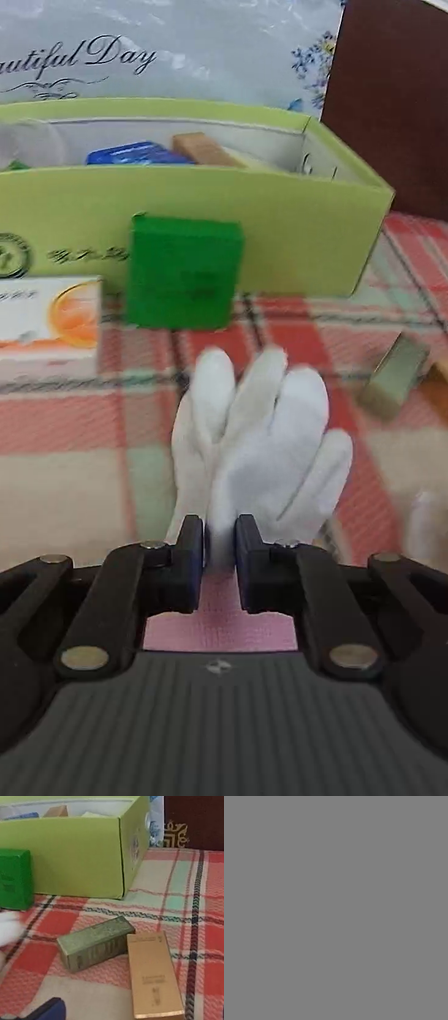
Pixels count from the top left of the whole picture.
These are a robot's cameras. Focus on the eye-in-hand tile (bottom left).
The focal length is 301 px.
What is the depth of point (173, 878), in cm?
34.2
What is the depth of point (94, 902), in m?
0.304
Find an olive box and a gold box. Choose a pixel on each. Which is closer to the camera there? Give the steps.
Olive box: at (94, 943), depth ≈ 22.9 cm
Gold box: at (152, 979), depth ≈ 19.2 cm
Depths: 19.2 < 22.9
Closer to the camera: gold box
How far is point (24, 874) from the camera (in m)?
0.281
